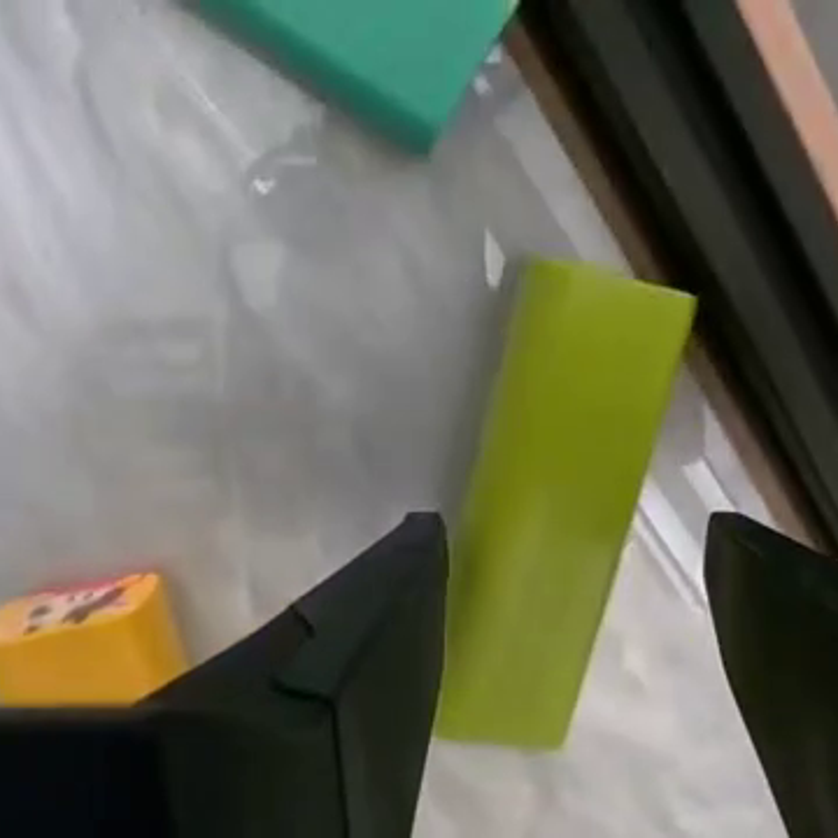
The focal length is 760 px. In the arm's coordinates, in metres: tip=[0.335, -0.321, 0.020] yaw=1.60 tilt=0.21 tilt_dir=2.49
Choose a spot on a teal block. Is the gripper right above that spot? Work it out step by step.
Teal block: at (366, 50)
Spot straight below the gripper: (576, 548)
Gap right in the image ≈ -0.028 m
Gap up in the image ≈ 0.067 m
Image right, in the arm's axes = (cos(yaw), sin(yaw)) = (cos(1.60), sin(1.60)) = (-0.029, 1.000)
Image up, in the arm's axes = (-sin(yaw), cos(yaw)) = (-1.000, -0.029)
Move = gap right × image right + gap up × image up = -0.028 × (-0.029, 1.000) + 0.067 × (-1.000, -0.029) = (-0.066, -0.030) m
Target = tip + move = (0.335, -0.321) + (-0.066, -0.030) = (0.269, -0.351) m
Distance to move = √((-0.066)² + (-0.030)²) = 0.072 m
Lined up (within 0.02 m)? 0.072 ≥ 0.02, so no
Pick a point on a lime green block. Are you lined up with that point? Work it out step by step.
Lime green block: at (573, 492)
Spot straight below the gripper: (576, 548)
Gap right in the image ≈ -0.001 m
Gap up in the image ≈ 0.009 m
Image right, in the arm's axes = (cos(yaw), sin(yaw)) = (cos(1.60), sin(1.60)) = (-0.029, 1.000)
Image up, in the arm's axes = (-sin(yaw), cos(yaw)) = (-1.000, -0.029)
Move = gap right × image right + gap up × image up = -0.001 × (-0.029, 1.000) + 0.009 × (-1.000, -0.029) = (-0.009, -0.001) m
Target = tip + move = (0.335, -0.321) + (-0.009, -0.001) = (0.326, -0.322) m
Distance to move = √((-0.009)² + (-0.001)²) = 0.009 m
Lined up (within 0.02 m)? 0.009 < 0.02, so yes
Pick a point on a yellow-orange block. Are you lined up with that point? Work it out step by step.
Yellow-orange block: at (73, 634)
Spot straight below the gripper: (576, 548)
Gap right in the image ≈ -0.072 m
Gap up in the image ≈ -0.012 m
Image right, in the arm's axes = (cos(yaw), sin(yaw)) = (cos(1.60), sin(1.60)) = (-0.029, 1.000)
Image up, in the arm's axes = (-sin(yaw), cos(yaw)) = (-1.000, -0.029)
Move = gap right × image right + gap up × image up = -0.072 × (-0.029, 1.000) + (-0.012) × (-1.000, -0.029) = (0.014, -0.072) m
Target = tip + move = (0.335, -0.321) + (0.014, -0.072) = (0.349, -0.393) m
Distance to move = √(0.014² + (-0.072)²) = 0.073 m
Lined up (within 0.02 m)? 0.073 ≥ 0.02, so no
